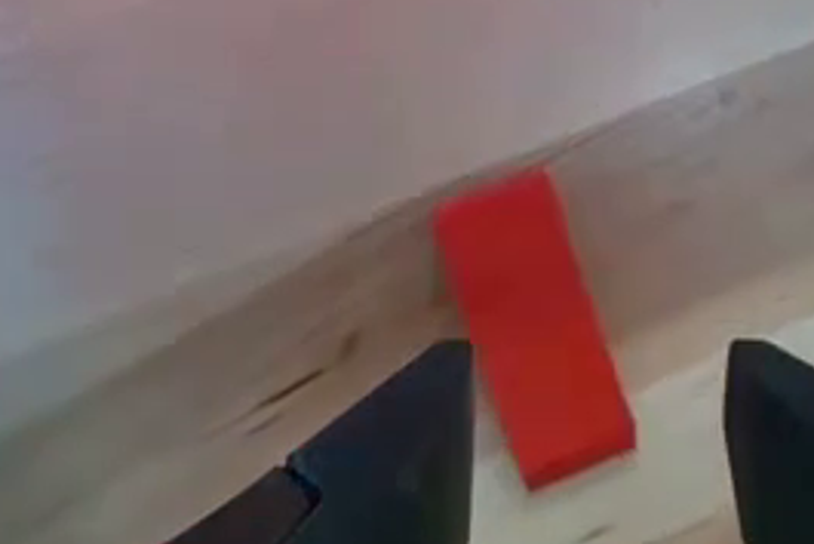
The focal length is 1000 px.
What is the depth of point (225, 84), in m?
0.152
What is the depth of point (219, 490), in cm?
15.7
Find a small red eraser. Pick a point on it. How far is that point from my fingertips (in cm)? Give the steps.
Where the fingertips would meet: pixel (618, 392), depth ≈ 11.0 cm
Small red eraser: pixel (502, 225), depth ≈ 16.0 cm
Forward = object depth - fingertip depth = 16.0 - 11.0 = 5.0 cm
Right of the fingertips ≈ -1.4 cm
Down from the fingertips ≈ -1.8 cm
Total distance = sqrt(forward^2 + right^2 + down^2) = sqrt(5.0^2 + (-1.4)^2 + (-1.8)^2) = 5.5 cm
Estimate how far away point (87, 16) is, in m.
0.147
